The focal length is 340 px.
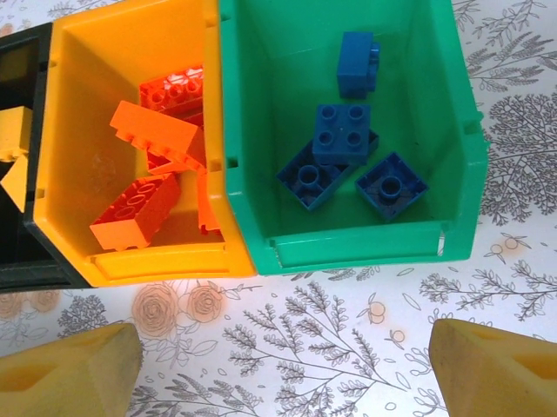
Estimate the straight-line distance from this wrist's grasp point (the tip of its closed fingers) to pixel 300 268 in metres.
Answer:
0.106

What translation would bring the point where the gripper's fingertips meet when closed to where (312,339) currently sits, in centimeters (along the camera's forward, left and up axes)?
(13.0, -1.9, -5.1)

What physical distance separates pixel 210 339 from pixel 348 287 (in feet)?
0.343

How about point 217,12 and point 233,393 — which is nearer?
point 217,12

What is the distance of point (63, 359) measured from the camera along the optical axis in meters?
0.070

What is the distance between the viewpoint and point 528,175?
0.210 metres

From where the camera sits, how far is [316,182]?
0.707ft

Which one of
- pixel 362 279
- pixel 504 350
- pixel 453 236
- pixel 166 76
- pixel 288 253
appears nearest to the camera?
pixel 504 350

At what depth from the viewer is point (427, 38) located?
6.95 inches

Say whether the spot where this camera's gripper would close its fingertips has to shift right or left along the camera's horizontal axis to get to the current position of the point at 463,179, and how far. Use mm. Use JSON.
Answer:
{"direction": "right", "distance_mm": 81}

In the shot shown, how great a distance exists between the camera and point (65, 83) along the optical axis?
8.65 inches

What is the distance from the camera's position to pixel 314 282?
0.230m

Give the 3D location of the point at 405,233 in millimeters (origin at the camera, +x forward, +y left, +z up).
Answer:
(179, -65, -13)

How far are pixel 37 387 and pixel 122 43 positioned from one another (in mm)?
240

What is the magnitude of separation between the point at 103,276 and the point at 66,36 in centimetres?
16.2

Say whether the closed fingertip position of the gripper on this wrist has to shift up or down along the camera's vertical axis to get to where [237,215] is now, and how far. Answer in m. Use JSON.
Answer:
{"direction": "up", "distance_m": 0.032}

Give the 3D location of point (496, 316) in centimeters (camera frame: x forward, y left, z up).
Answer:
(20.0, -12.8, -6.5)

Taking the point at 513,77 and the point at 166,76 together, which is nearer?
the point at 513,77

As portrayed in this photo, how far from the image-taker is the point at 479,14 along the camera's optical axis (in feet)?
0.776

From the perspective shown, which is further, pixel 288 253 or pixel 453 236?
pixel 288 253

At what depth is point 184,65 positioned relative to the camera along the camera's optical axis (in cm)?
26.3

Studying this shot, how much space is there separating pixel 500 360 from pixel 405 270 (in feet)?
0.508

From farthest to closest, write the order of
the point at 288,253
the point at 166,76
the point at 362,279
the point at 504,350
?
the point at 166,76, the point at 362,279, the point at 288,253, the point at 504,350

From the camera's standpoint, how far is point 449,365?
0.277 feet

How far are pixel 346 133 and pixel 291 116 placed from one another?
0.225ft

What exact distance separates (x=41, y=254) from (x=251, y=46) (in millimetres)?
246

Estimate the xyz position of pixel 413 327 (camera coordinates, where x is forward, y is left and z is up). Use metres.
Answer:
(0.210, -0.082, -0.074)
